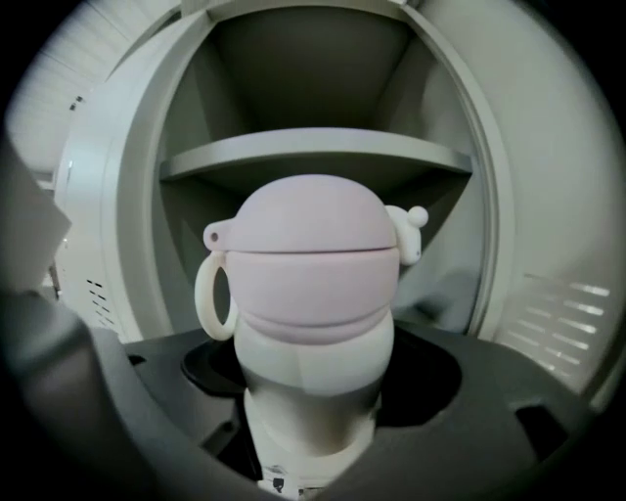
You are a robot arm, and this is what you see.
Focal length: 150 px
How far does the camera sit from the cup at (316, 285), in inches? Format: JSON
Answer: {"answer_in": 1.6}
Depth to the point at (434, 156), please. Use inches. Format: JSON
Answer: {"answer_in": 4.0}
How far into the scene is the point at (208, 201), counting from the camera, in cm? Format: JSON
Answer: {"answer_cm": 17.9}
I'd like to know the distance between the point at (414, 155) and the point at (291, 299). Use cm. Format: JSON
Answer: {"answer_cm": 14.7}
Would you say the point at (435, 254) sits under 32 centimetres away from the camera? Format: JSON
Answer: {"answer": true}
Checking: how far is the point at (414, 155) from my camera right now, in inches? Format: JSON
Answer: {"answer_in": 4.0}
